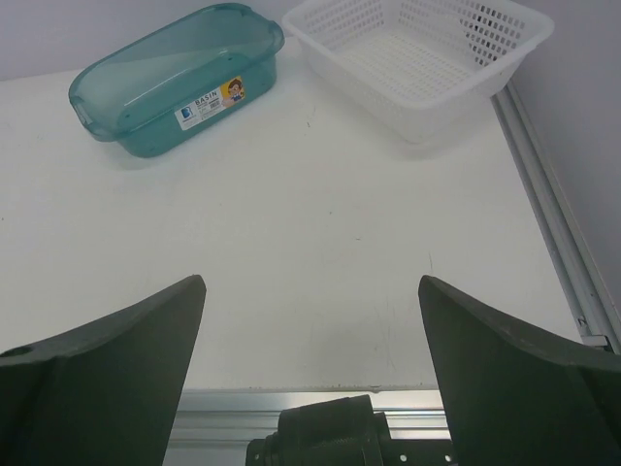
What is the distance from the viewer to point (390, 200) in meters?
0.517

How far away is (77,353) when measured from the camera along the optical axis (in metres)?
0.071

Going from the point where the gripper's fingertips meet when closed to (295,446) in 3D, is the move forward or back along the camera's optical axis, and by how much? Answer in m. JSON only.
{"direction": "forward", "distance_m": 0.094}

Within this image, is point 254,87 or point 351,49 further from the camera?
point 351,49

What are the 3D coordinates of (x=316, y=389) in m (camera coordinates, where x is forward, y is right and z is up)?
(0.399, 0.005, -0.160)

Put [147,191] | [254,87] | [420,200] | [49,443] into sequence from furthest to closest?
[254,87], [147,191], [420,200], [49,443]

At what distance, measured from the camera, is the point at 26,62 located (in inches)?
33.85

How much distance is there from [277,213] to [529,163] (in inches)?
14.06

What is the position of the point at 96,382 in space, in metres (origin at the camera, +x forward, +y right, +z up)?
(0.077, -0.044, -0.029)

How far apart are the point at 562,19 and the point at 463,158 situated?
8.89 inches

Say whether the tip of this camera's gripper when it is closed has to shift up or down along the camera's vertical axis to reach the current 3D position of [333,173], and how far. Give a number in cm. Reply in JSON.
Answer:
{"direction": "up", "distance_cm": 11.3}

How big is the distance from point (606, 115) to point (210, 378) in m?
0.546

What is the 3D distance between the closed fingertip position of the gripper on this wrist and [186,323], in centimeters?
4.7

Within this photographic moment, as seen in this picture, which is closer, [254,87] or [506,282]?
[506,282]

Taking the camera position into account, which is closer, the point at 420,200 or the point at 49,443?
the point at 49,443

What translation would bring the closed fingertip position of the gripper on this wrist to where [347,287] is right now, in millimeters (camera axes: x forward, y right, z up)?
(306, 45, -42)

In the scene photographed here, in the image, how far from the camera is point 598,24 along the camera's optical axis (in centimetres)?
44.3

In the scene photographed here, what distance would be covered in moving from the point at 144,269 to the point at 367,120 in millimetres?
407

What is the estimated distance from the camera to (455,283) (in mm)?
437

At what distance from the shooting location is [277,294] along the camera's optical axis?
0.465m

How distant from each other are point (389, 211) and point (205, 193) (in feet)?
0.912

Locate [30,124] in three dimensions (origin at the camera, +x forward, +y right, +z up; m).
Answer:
(0.765, -0.574, 0.231)

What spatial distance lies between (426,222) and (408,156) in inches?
4.75

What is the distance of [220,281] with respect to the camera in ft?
1.604

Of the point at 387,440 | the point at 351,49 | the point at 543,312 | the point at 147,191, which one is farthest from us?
the point at 351,49

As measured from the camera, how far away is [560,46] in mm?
519

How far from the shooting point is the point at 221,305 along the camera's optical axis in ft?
1.542
